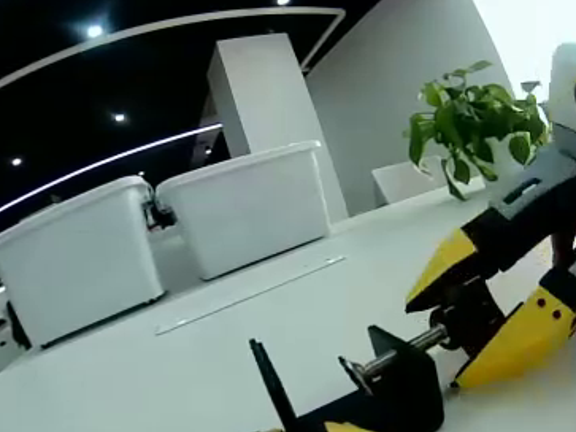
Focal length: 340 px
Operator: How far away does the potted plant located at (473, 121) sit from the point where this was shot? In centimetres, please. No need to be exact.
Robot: about 65 centimetres
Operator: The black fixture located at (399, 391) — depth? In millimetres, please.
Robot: about 102 millimetres
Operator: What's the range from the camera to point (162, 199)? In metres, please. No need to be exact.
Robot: about 0.73 metres
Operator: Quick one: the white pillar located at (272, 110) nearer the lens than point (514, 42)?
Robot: no
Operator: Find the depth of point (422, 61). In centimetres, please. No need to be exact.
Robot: about 259 centimetres
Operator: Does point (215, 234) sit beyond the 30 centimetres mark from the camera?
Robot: yes
